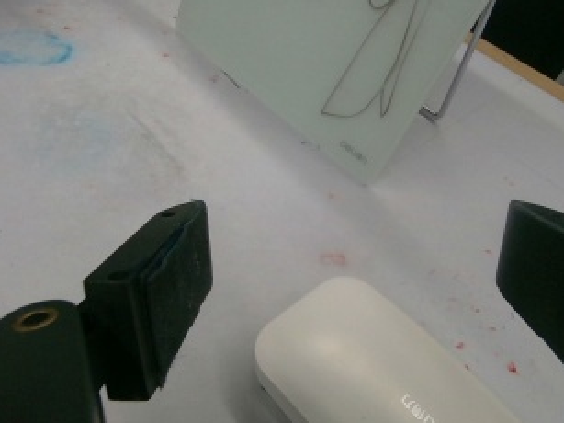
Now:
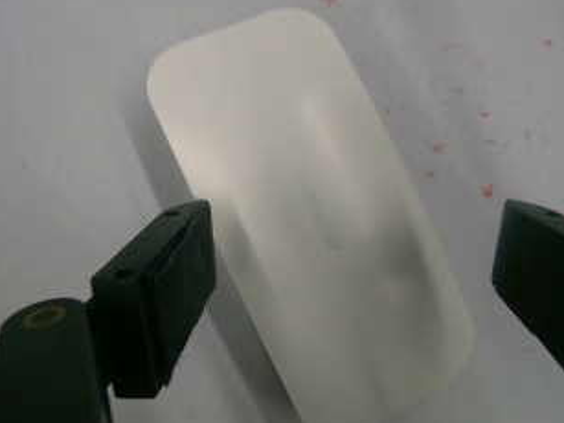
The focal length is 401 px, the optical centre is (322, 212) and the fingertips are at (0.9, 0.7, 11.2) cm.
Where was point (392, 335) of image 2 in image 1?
out of view
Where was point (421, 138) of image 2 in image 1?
[447, 341]
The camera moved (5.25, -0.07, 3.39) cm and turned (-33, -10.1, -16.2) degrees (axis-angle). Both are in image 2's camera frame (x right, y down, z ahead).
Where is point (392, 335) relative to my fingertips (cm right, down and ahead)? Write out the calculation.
Match in image 1: out of view, so can't triangulate
Depth by eye: about 11.9 cm
Right of the camera = (x - centre x) * depth / focal length = (392 - 322) * 11.9 / 401 = 2.1 cm
Down from the camera = (y - centre y) * depth / focal length = (335 - 212) * 11.9 / 401 = 3.7 cm
From the fingertips = (right, down, depth) - fingertips = (2.1, 3.7, 11.9) - (0.9, 0.7, 11.2) = (1.2, 3.0, 0.7) cm
Between the fingers? no
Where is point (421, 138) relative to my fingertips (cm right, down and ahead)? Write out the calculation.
Match in image 1: (447, 341)
Lens distortion: small
Without the rotation = (447, 341) rotated by (33, 10.1, 16.2) degrees = (514, 148)
Shift in x = 514 - 421 = 93 px
Pixels from centre = 514 - 322 = 192 px
Depth = (focal length * move right - pixels from centre * move ahead) / shift = (401 * 5.25 - 192 * 3.39) / 93 = (2105.25 - 650.88) / 93 = 1454.37 / 93 = 15.6 cm
Right of the camera = (x - centre x) * depth / focal length = (421 - 322) * 15.6 / 401 = 3.9 cm
Down from the camera = (y - centre y) * depth / focal length = (138 - 212) * 15.6 / 401 = -2.9 cm
From the fingertips = (right, down, depth) - fingertips = (3.9, -2.9, 15.6) - (0.9, 0.7, 11.2) = (3.0, -3.6, 4.4) cm
Between the fingers? no
